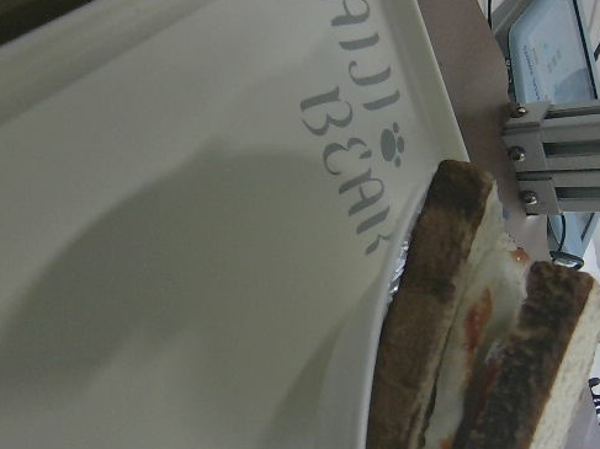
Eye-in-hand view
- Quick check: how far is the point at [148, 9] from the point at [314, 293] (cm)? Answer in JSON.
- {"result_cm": 12.1}
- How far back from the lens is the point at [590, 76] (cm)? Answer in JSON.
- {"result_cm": 72.2}
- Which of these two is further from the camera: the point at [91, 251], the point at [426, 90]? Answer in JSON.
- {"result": "point at [426, 90]"}
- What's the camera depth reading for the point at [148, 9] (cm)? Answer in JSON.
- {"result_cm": 17.1}
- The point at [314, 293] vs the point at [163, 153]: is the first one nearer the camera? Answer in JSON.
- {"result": false}
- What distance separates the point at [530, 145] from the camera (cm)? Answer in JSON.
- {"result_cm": 34.3}
